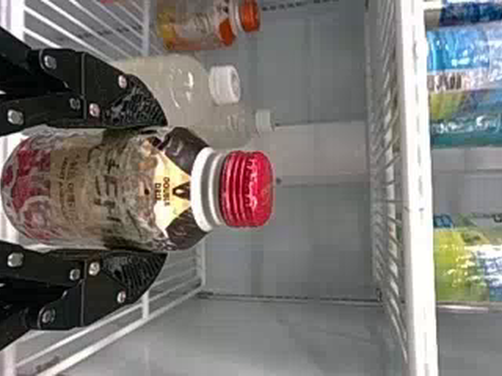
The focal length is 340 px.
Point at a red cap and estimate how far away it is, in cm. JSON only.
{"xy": [245, 188], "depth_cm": 16.1}
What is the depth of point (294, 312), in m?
0.458
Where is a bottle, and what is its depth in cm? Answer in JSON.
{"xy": [127, 190], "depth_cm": 15.7}
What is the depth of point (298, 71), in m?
0.560
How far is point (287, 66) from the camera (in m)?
0.564
